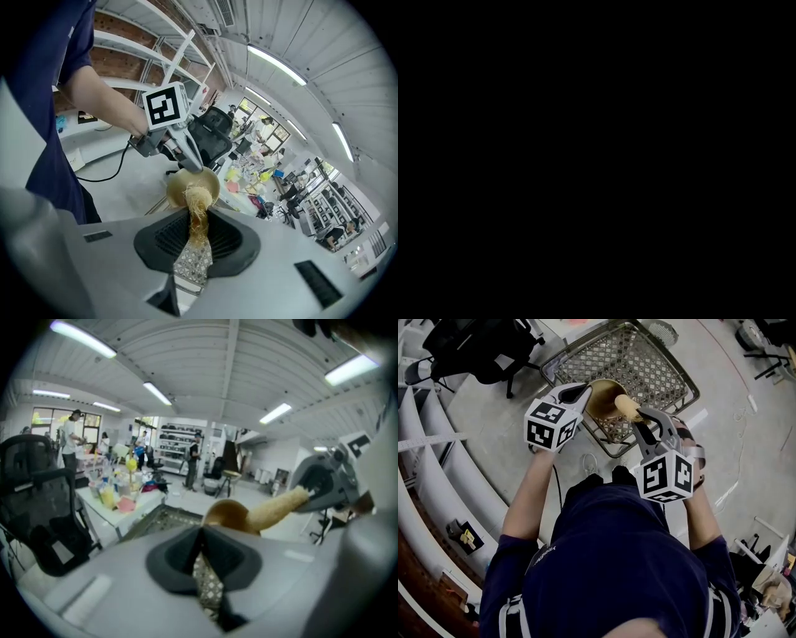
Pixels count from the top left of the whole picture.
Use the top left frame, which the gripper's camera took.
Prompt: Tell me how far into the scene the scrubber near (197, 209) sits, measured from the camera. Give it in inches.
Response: 3.7

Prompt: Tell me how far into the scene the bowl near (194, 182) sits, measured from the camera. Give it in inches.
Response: 8.9

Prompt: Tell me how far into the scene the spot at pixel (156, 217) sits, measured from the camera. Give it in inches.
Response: 2.6

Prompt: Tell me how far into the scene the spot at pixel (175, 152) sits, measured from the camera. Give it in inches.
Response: 7.4

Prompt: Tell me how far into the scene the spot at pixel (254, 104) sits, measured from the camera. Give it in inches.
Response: 157.8

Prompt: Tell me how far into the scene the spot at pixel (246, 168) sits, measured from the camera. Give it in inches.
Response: 35.0

